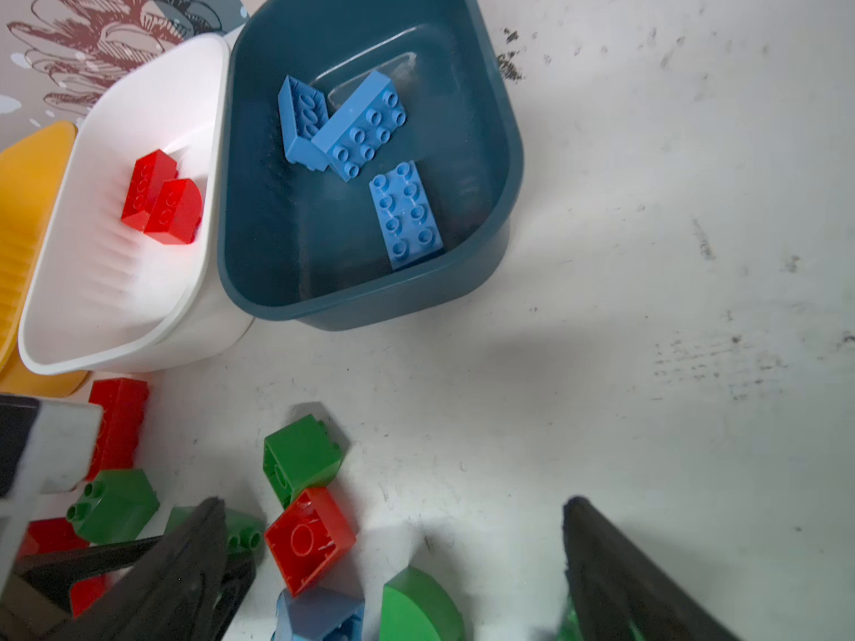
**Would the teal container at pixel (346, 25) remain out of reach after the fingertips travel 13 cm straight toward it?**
Yes.

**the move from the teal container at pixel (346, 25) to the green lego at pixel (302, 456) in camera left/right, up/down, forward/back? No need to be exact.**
1 cm to the left, 28 cm down and 9 cm back.

